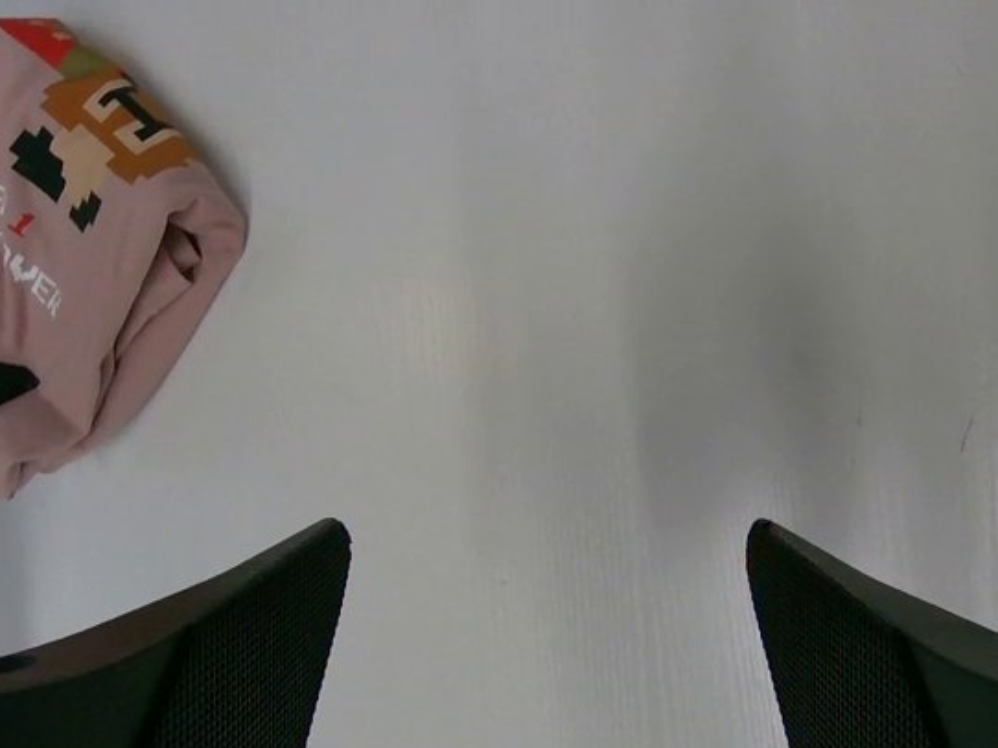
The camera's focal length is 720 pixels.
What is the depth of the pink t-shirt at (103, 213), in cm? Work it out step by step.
Actual size ≈ 20.5 cm
Endpoints: (103, 54), (103, 441)
Size in the image = 441 - 54 = 387 px
Distance from the camera = focal length * actual size / size in the image = 720 * 20.5 / 387 = 38.1 cm
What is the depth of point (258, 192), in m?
0.367
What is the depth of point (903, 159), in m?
0.240
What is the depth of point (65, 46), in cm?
37.6
